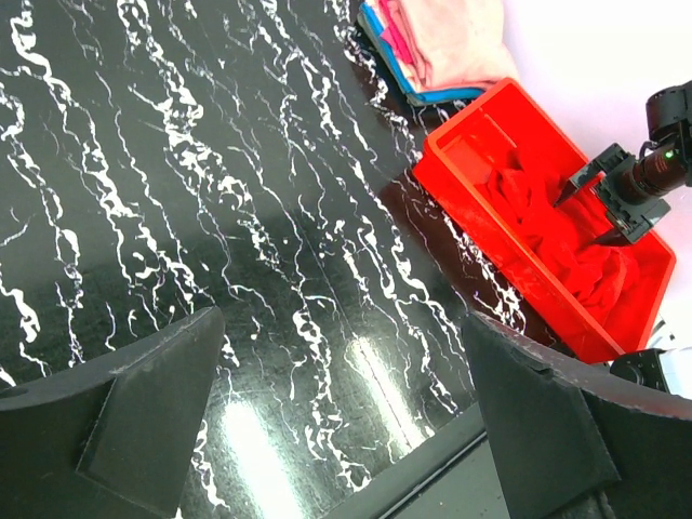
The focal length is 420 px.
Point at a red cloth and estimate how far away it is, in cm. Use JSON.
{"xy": [597, 273], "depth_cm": 64.5}
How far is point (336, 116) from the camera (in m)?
0.640
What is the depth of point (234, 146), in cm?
54.6
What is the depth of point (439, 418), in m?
0.516
